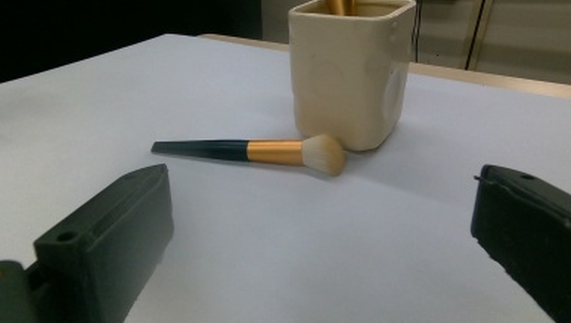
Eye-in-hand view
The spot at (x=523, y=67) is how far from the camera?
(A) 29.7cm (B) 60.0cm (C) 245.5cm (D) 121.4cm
D

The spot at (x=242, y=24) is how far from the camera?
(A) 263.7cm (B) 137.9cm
B

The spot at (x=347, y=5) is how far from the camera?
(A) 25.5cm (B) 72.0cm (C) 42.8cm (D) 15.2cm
A

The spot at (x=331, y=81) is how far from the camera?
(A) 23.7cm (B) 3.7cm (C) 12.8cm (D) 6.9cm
A

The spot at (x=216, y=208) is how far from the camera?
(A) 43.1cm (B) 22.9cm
B

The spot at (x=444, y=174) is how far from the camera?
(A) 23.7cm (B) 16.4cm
A

